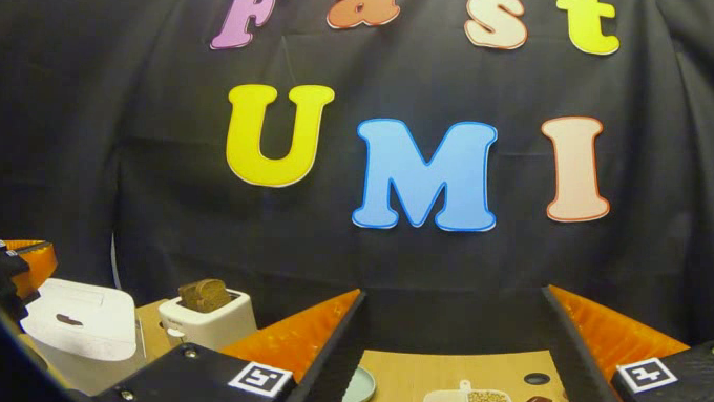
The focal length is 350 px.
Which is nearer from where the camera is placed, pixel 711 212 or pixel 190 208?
pixel 711 212

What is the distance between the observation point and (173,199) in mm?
932

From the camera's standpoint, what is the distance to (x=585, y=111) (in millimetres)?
697

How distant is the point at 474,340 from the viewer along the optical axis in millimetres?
740

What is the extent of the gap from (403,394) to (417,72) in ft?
2.798

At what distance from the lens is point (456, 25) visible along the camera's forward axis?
0.806m

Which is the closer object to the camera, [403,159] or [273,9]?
[403,159]

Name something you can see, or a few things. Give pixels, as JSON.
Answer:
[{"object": "rice cooker", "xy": [84, 319]}]

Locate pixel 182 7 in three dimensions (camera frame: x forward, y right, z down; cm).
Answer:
(98.7, -76.4, -77.4)

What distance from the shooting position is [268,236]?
0.868m

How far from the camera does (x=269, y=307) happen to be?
2.848 ft

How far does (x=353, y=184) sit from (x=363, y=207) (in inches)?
2.70

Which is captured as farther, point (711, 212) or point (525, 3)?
point (525, 3)

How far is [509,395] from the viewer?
1.627ft

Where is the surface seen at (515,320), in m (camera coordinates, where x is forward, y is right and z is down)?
(0.719, 0.359, 0.351)

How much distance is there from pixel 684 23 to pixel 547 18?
1.604ft

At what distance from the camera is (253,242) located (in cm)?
87.7

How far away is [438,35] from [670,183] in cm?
79.1
